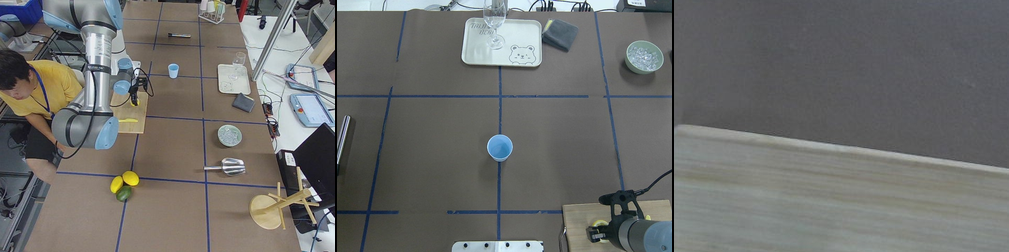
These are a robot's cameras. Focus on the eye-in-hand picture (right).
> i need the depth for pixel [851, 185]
The distance between the lens and pixel [851, 185] is 161 millimetres.
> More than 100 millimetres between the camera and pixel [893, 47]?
Yes.
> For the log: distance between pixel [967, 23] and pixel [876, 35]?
The real-world distance between pixel [967, 23] and pixel [876, 35] is approximately 38 millimetres.
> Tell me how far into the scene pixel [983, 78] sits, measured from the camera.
The camera is separated from pixel [983, 78] by 176 millimetres.
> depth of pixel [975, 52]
Pixel [975, 52] is at a depth of 176 millimetres.
